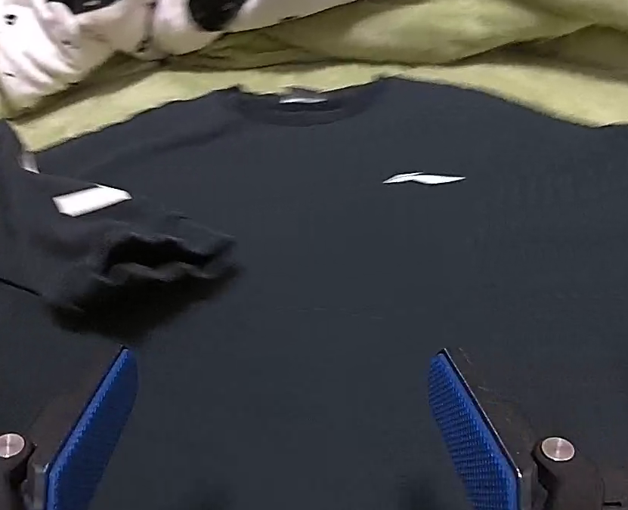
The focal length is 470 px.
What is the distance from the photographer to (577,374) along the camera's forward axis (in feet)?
0.655

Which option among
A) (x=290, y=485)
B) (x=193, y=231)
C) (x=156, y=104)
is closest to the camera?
(x=290, y=485)

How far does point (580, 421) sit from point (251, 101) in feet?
1.286

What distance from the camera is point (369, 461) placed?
7.46 inches

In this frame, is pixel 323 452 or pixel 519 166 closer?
pixel 323 452

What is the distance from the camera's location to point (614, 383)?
0.191 m

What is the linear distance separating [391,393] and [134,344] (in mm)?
144

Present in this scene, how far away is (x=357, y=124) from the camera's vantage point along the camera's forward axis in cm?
39.6

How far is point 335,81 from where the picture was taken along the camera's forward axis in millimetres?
492

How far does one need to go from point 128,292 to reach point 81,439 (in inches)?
7.25

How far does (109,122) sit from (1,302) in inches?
11.50

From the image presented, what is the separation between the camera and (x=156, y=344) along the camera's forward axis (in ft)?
0.810

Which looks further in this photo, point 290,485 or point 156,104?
point 156,104

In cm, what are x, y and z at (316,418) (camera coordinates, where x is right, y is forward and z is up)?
(0.2, 20.8, -7.6)

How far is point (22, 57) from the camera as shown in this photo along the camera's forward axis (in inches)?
19.73

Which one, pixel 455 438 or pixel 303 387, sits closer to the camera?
pixel 455 438

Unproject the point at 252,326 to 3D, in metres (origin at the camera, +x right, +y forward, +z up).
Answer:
(-0.033, 0.250, -0.039)

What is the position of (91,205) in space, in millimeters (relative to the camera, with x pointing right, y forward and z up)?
(-154, 295, 34)

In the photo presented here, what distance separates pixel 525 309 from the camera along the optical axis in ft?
0.766

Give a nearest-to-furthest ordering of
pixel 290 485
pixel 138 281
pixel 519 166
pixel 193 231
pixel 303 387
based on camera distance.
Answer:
pixel 290 485
pixel 303 387
pixel 138 281
pixel 193 231
pixel 519 166

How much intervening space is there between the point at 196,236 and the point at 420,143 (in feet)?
0.646

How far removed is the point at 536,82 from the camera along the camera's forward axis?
1.440 ft

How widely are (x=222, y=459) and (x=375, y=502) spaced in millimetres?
72
